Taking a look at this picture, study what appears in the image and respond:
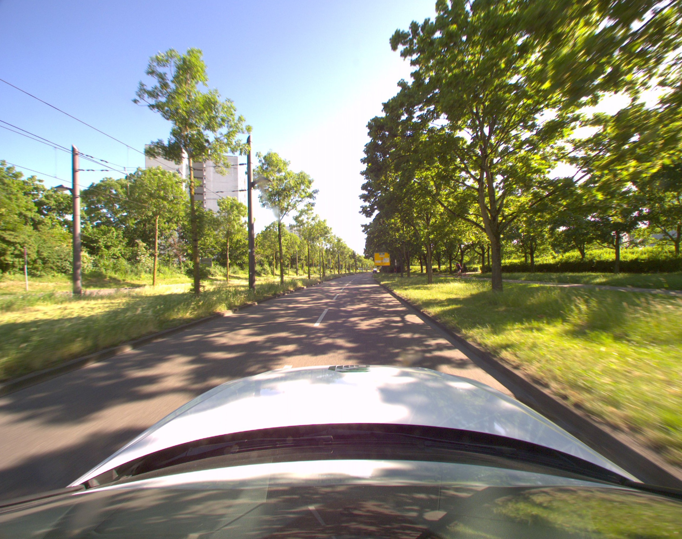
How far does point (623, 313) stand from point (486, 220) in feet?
20.8

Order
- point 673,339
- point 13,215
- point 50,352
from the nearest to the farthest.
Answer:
point 50,352 → point 673,339 → point 13,215

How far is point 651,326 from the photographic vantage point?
4.51m

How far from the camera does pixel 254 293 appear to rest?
1238cm

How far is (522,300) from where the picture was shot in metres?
7.86

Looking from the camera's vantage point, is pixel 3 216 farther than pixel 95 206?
No

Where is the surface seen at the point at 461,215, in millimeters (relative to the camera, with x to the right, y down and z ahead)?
(5237, -2334, 11553)

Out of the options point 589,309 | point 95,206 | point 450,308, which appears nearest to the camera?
point 589,309

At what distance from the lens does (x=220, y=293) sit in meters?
9.85

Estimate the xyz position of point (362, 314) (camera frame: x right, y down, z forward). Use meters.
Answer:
(0.57, 1.54, 8.52)

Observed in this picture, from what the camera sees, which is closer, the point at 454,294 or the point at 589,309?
the point at 589,309

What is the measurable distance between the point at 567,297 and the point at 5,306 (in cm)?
1923

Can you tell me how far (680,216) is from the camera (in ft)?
67.8

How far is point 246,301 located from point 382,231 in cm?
2022

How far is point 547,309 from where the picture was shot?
6.72 metres

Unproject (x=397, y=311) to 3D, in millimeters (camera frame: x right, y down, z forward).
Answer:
(1827, 1529, 9034)

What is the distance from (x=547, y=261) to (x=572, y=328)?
36.2 m

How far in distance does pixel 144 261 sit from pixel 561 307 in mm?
40623

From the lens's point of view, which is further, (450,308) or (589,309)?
(450,308)

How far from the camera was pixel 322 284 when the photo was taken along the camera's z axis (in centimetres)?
2751

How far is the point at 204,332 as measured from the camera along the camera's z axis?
6418 mm

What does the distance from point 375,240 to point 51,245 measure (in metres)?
31.8

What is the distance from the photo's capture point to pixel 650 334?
14.4 feet
